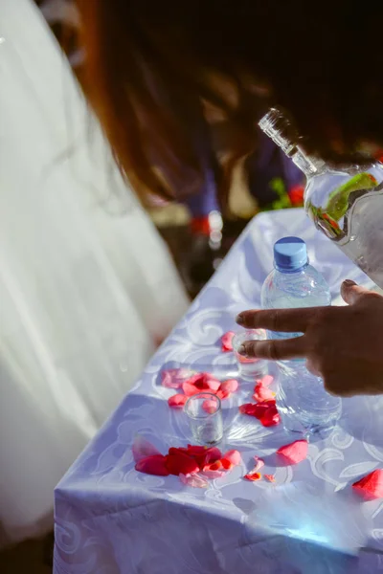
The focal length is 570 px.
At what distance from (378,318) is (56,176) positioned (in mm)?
1065

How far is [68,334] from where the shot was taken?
157 cm

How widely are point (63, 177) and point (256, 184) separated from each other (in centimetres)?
85

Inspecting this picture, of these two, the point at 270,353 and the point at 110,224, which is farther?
the point at 110,224

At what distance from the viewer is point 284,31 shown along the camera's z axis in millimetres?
360

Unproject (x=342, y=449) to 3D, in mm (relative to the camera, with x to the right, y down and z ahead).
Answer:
(213, 229, 807)

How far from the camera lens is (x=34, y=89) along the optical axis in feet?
4.73

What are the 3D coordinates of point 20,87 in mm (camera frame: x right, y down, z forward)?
(-416, -486, 1393)

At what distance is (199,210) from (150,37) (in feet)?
7.06

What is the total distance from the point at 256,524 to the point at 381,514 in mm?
155

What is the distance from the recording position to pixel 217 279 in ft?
4.10

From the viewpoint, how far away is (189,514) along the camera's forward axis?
28.7 inches

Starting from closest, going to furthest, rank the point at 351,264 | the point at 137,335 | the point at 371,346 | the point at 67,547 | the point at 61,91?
the point at 371,346, the point at 67,547, the point at 351,264, the point at 61,91, the point at 137,335

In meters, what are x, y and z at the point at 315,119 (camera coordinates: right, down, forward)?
(0.08, -0.11, 0.38)

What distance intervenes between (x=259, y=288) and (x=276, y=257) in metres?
0.38

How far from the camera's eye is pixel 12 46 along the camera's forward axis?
1368mm

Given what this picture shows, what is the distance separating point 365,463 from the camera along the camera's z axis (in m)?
0.78

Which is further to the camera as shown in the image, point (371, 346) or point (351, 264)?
point (351, 264)

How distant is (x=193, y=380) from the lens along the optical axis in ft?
3.19

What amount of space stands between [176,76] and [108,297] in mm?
1311

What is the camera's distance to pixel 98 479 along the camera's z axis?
2.60 ft

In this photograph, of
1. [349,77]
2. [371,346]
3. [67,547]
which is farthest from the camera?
[67,547]

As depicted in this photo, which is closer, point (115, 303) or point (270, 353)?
point (270, 353)
